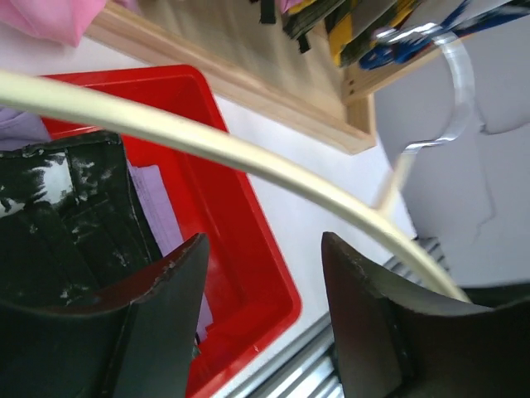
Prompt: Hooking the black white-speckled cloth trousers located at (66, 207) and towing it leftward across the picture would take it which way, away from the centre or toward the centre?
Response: away from the centre

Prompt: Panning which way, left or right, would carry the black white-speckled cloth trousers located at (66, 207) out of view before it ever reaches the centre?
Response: right

